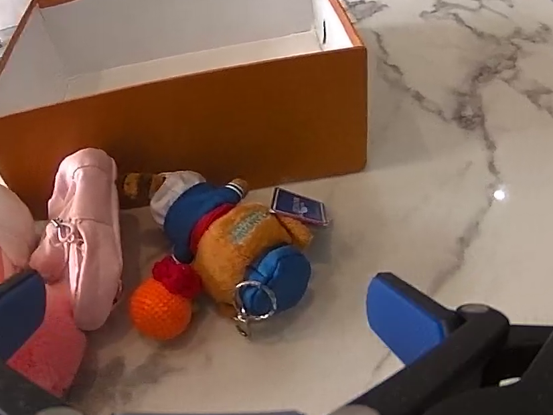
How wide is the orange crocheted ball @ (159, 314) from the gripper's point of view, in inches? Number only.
1.6
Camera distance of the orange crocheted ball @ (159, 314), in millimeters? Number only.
305
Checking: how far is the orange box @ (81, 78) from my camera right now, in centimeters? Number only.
56.3
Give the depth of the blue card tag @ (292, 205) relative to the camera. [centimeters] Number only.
34.2
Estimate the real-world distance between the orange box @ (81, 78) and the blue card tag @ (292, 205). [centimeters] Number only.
32.6
